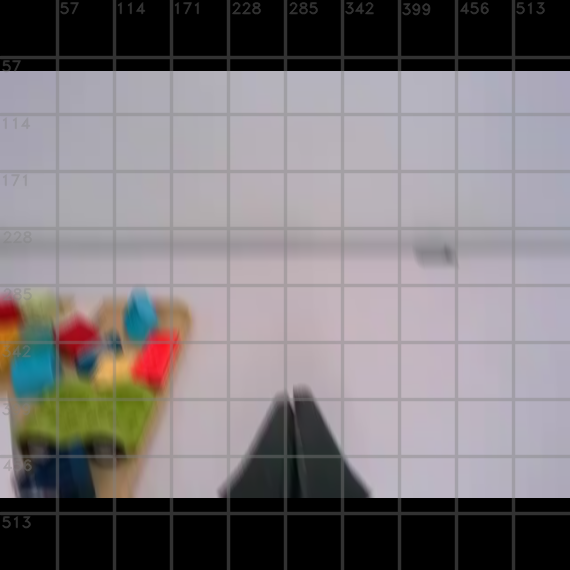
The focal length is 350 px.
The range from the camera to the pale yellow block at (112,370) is 0.320 meters.
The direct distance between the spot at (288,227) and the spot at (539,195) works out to 0.411 meters.
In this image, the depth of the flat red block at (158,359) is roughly 0.342 meters.
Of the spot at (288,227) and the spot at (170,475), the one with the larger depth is the spot at (288,227).
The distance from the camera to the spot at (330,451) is 0.064 meters.
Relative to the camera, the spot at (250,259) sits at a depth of 0.550 meters.
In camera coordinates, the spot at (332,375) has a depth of 0.349 meters.
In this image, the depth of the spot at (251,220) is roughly 0.567 meters.
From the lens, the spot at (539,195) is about 0.560 meters away.
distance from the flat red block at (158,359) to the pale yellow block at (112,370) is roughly 0.041 meters
